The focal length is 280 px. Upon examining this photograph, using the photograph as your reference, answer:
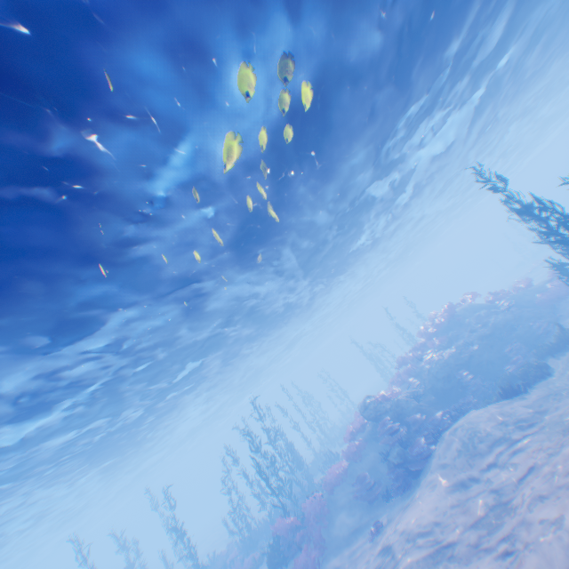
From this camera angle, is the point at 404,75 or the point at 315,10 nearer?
the point at 315,10

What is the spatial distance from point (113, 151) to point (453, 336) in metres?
21.9

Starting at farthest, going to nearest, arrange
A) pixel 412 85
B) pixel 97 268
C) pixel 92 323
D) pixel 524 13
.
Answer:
pixel 524 13 > pixel 412 85 > pixel 92 323 > pixel 97 268

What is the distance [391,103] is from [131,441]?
3282cm

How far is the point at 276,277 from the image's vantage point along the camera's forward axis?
59.8ft

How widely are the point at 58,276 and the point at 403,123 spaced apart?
49.3ft

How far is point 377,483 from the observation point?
14.6m

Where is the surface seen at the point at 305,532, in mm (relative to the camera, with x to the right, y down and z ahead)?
(1087, 12885, 14805)

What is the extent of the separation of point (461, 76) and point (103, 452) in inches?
1381

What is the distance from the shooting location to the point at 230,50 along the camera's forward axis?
6273mm

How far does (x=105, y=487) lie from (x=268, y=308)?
3544 cm

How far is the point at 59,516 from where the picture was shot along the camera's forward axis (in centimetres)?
3241

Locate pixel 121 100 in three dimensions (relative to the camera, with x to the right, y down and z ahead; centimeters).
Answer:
(-327, -370, 571)

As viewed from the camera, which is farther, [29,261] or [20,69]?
[29,261]

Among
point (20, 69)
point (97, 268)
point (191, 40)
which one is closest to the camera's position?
point (20, 69)

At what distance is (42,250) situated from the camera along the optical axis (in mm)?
7062

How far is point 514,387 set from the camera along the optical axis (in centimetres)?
1291

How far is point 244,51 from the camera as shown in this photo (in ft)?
21.2

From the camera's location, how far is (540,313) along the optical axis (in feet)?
59.7

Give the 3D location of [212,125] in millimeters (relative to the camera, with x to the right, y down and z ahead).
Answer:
(-1859, -4123, 7391)

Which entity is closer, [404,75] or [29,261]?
[29,261]

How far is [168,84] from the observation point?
6027 mm

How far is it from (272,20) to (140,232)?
6.34m
